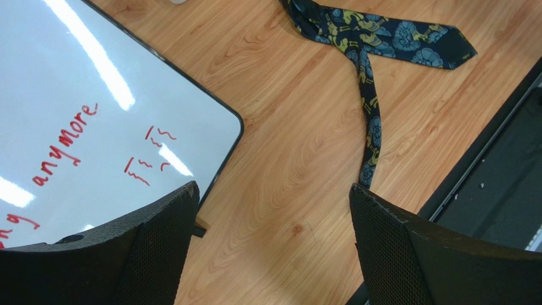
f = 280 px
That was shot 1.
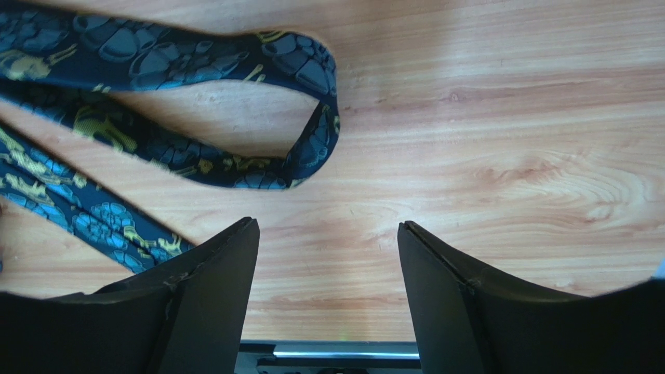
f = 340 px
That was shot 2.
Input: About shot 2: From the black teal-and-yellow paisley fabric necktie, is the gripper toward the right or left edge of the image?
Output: Right
